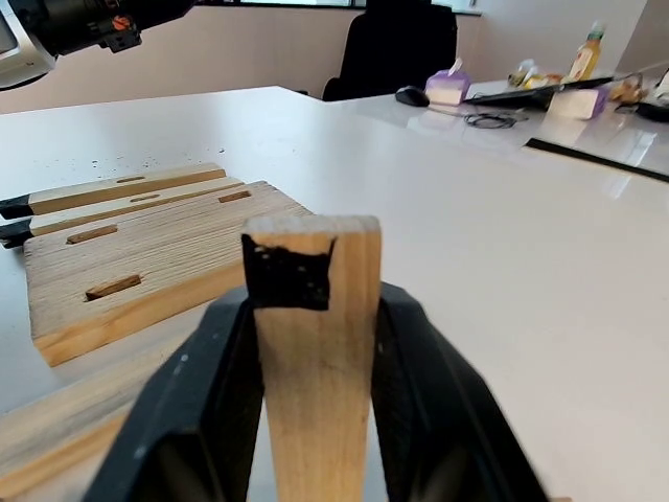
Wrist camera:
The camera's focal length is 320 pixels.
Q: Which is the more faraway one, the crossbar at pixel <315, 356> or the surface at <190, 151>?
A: the surface at <190, 151>
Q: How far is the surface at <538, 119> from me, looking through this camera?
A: about 28.9 in
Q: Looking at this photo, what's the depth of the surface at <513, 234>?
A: about 13.5 in
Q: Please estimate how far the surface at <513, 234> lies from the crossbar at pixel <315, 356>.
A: about 13.4 in
